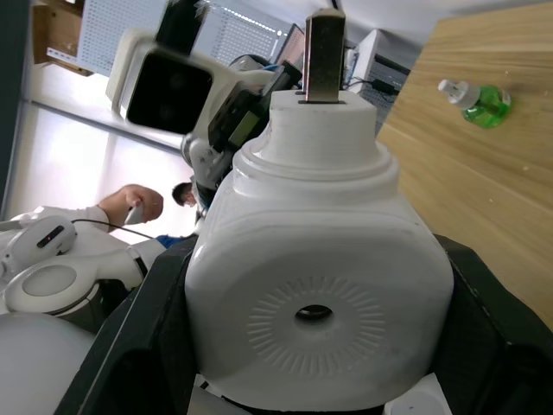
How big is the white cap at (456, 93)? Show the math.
Physical size: about 4.6 cm
Edges: (438, 87), (478, 100)
Apparent size = sqrt((478 - 438)^2 + (100 - 87)^2) = 42 px
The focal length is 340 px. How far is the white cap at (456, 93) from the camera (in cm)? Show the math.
Distance from the camera = focal length * physical size / apparent size = 340 * 4.6 / 42 = 37.2 cm
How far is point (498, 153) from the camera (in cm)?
40.1
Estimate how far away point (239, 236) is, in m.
0.063
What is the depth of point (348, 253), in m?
0.064
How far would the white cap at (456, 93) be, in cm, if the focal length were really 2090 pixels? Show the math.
Distance from the camera = focal length * physical size / apparent size = 2090 * 4.6 / 42 = 228.9 cm
